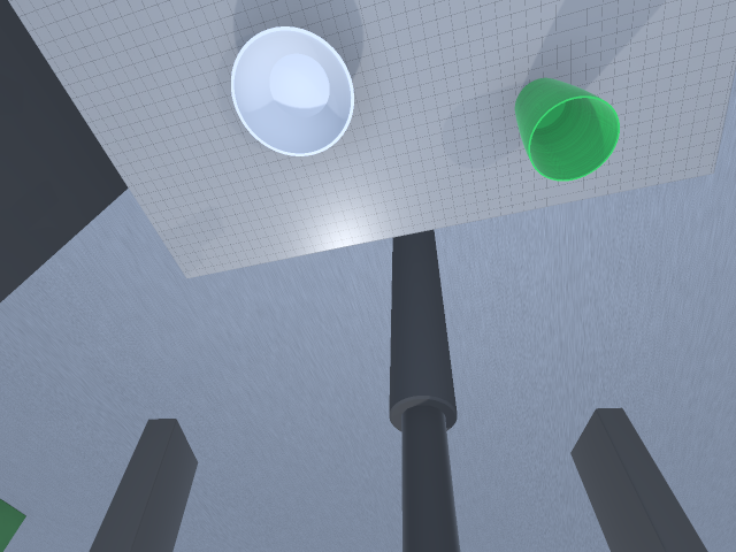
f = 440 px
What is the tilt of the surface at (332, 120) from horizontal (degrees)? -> Approximately 53°.
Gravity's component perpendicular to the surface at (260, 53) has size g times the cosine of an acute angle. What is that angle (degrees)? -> Approximately 54°.
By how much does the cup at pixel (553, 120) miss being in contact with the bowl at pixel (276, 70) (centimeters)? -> Approximately 12.3 centimetres.
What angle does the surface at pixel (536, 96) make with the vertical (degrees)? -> Approximately 6°.
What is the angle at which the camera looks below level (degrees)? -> Approximately 53°.
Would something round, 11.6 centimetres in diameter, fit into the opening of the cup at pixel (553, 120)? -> No.
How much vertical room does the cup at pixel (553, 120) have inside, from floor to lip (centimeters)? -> Approximately 8.1 centimetres.
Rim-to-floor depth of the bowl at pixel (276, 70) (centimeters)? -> Approximately 2.9 centimetres.
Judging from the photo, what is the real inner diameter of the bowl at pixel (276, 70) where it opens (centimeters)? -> Approximately 8.8 centimetres.
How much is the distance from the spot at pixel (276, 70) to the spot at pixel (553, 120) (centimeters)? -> Approximately 22.6 centimetres.
